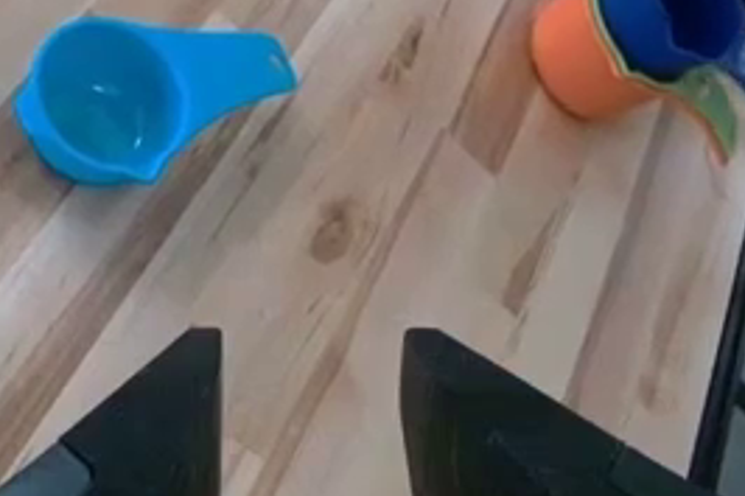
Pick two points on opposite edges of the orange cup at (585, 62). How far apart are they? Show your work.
Actual size ≈ 7.3 cm
Endpoints: (552, 2), (612, 112)
Size in the image = √((612 - 552)² + (112 - 2)²) = 125 px
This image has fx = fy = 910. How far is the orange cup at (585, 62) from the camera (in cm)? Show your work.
Distance = focal length × actual size / size in the image = 910 × 7.3 / 125 = 53.1 cm
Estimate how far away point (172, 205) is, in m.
0.397
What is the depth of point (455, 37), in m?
0.519
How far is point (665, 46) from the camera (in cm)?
47.3
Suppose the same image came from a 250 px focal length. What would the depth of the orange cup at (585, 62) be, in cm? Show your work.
Distance = focal length × actual size / size in the image = 250 × 7.3 / 125 = 14.6 cm
